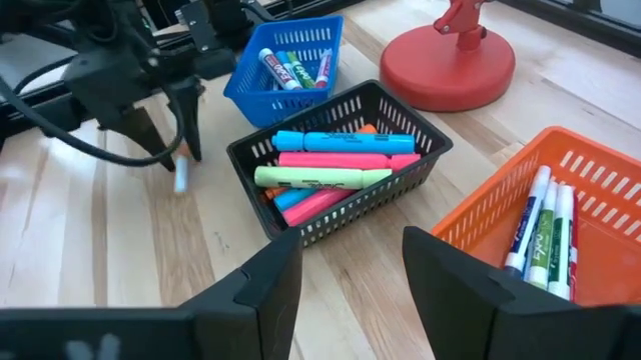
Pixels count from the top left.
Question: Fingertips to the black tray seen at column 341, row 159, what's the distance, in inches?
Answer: 6.8

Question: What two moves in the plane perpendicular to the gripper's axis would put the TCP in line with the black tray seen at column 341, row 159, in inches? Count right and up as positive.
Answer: [0.2, -1.0]

